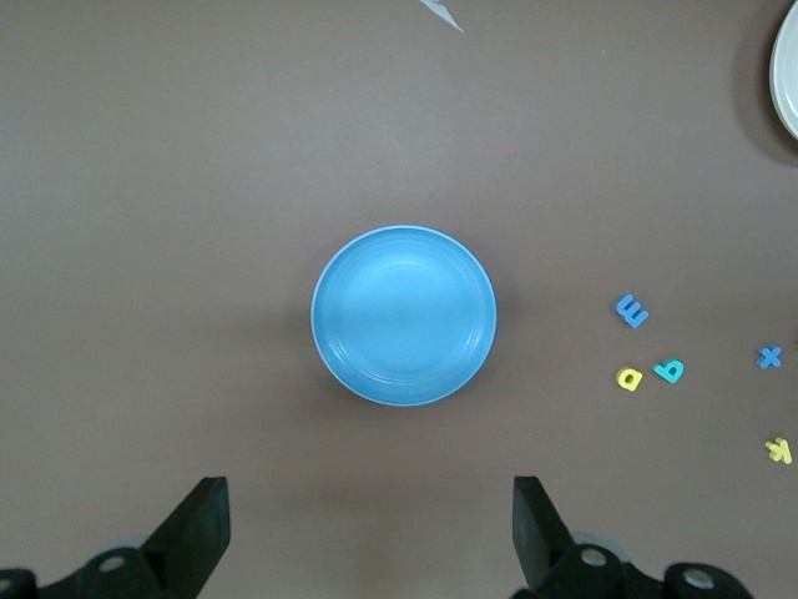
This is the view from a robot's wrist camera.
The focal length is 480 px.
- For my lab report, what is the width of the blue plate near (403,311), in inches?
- about 7.7 in
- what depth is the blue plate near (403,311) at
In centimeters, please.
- about 53.5 cm
